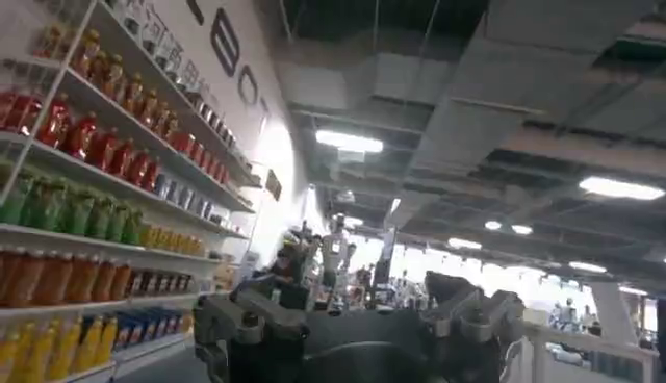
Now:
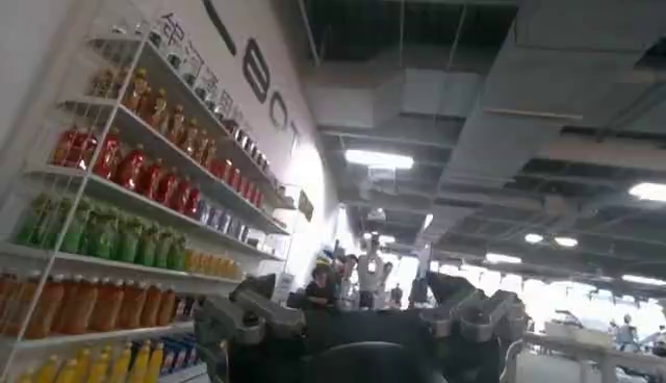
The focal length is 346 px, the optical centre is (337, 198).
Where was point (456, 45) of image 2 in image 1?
[428, 33]
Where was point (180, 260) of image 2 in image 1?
[136, 235]
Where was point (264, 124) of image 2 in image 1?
[232, 99]
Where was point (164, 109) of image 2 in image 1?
[120, 77]
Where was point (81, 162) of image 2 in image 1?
[23, 128]
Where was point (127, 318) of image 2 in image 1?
[77, 292]
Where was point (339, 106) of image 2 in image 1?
[311, 85]
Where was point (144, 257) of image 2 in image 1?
[96, 231]
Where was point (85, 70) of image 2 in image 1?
[28, 26]
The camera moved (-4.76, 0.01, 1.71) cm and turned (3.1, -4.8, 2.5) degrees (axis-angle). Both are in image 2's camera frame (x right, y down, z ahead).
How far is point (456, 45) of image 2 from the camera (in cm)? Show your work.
Same point in image 1: (428, 33)
Lens distortion: small
Without the rotation = (428, 33) rotated by (-3.1, 4.8, -2.5) degrees = (450, 47)
Shift in x = 450 - 456 = -6 px, too small to triangulate
Depth ≈ 369.8 cm
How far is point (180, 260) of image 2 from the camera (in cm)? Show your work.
Same point in image 1: (136, 235)
Lens distortion: small
Without the rotation = (136, 235) rotated by (-3.1, 4.8, -2.5) degrees = (174, 260)
Shift in x = 174 - 180 = -6 px, too small to triangulate
Depth ≈ 195.9 cm
